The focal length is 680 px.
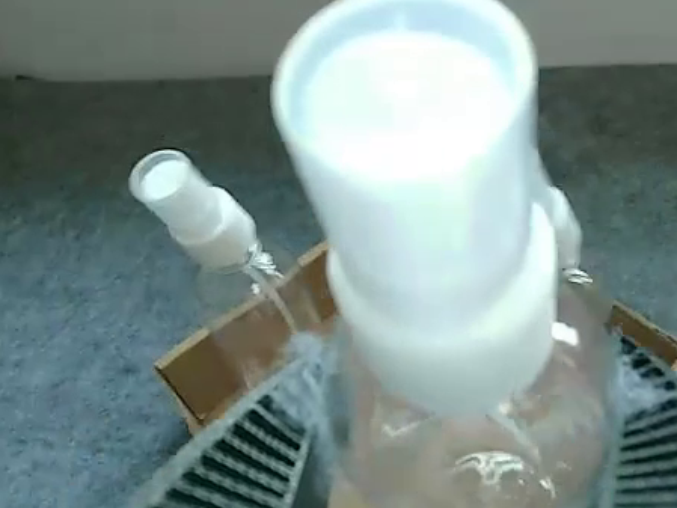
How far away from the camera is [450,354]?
0.274 ft

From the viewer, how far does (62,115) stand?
0.523 m

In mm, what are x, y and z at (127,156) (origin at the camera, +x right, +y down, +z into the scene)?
(-141, -66, 470)

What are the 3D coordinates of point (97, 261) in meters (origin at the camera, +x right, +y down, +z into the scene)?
(-0.138, 0.004, 0.404)

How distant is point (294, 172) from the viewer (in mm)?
423

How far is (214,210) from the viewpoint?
21.3 centimetres

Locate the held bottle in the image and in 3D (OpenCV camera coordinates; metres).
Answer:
[462,492], at (0.018, 0.035, 0.098)

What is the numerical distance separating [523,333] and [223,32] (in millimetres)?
449

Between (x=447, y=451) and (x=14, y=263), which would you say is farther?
(x=14, y=263)

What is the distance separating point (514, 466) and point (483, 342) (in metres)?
0.025

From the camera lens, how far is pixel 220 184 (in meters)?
0.430

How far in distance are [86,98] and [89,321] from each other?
22.8 centimetres

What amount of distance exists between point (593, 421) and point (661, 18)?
384mm

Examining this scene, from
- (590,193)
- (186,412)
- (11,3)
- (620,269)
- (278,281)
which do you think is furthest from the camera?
(11,3)

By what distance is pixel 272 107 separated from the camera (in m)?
0.475

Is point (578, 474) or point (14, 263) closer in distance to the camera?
point (578, 474)

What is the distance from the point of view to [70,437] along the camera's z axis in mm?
325

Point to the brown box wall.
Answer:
(235, 348)

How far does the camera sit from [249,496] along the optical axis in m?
0.093
